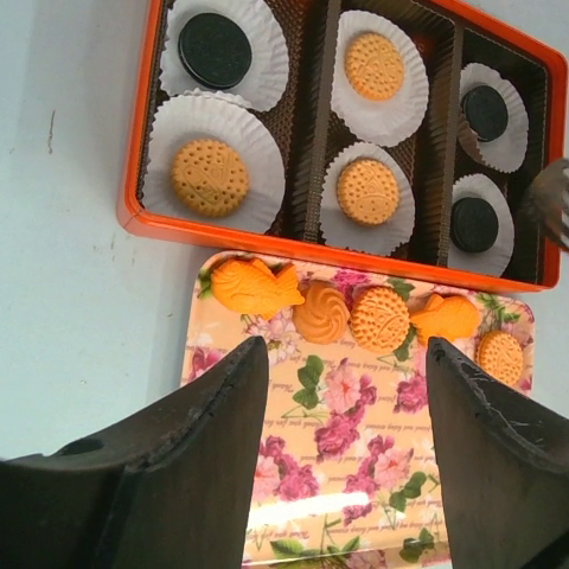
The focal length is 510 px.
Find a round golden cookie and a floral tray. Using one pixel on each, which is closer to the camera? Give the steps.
Round golden cookie: at (210, 183), depth ≈ 31.6 cm
Floral tray: at (346, 504), depth ≈ 36.5 cm
Depths: 31.6 < 36.5
Answer: round golden cookie
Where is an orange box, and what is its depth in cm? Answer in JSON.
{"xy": [458, 34], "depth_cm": 38.0}
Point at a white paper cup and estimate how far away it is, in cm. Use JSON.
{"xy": [381, 121], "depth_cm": 38.6}
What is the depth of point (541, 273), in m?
0.42
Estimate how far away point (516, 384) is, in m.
0.44
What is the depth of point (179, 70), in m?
0.32
